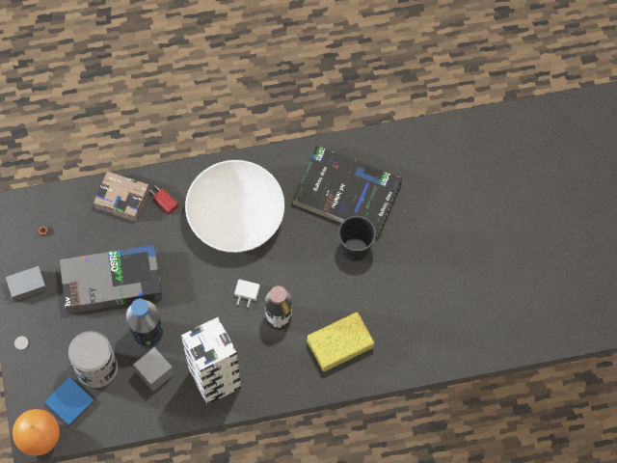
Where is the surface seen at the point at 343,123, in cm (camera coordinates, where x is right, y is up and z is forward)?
(9.2, 28.1, 381.2)

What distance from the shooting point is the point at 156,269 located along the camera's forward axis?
2.653 meters

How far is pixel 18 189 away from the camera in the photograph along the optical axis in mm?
2746

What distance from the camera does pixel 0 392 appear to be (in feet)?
11.602

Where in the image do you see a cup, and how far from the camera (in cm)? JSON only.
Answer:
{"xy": [356, 237], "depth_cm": 271.3}

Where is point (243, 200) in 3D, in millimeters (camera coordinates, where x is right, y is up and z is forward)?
(-122, 59, 2739)

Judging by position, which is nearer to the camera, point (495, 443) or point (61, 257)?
point (61, 257)

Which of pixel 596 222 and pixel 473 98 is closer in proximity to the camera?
pixel 596 222

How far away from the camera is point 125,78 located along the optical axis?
3.853m

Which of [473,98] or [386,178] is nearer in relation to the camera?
[386,178]

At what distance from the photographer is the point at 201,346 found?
240.7cm

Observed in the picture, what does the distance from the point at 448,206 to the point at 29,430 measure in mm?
873

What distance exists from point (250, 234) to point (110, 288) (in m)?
0.278

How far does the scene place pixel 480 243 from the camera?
2.717 m

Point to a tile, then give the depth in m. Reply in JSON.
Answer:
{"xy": [68, 401], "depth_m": 2.588}

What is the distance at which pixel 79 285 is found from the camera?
2640 millimetres

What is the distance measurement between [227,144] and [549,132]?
3.915 feet

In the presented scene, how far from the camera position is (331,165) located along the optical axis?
2.740 m

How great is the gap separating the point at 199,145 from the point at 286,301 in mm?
1300
